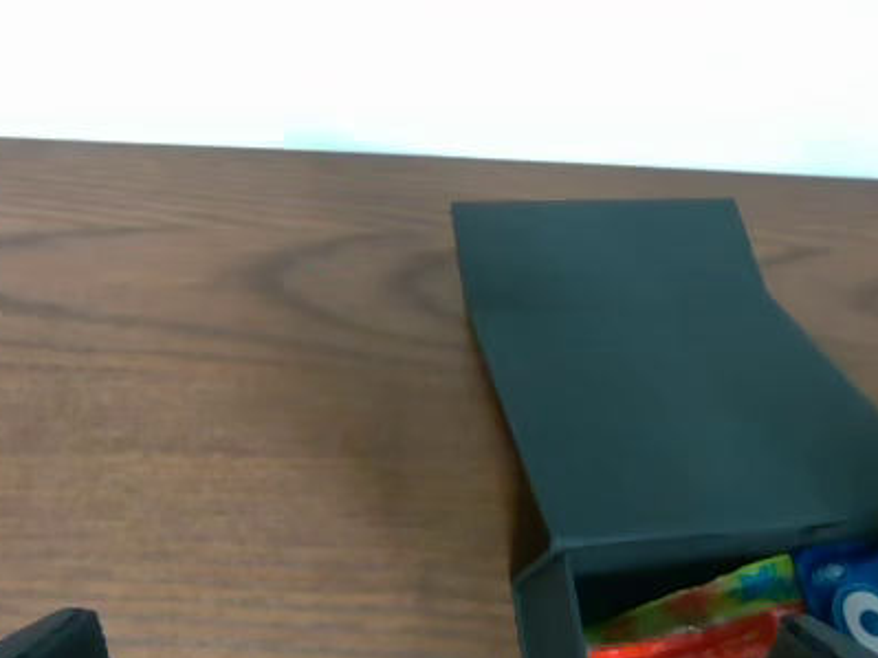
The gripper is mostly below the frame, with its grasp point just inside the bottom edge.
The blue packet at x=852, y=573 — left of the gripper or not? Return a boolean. False
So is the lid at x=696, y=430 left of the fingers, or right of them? That's right.
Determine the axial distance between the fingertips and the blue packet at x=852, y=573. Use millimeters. I'd say 201 mm.
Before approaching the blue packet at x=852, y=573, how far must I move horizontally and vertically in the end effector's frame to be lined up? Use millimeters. It's 205 mm right and 156 mm down in the gripper's frame.
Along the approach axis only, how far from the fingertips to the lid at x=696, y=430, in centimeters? About 24.1 cm along the axis.
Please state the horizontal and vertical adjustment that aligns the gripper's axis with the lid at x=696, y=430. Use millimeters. To center the lid at x=696, y=430 on the tool axis, the gripper moves 133 mm right and 99 mm down.
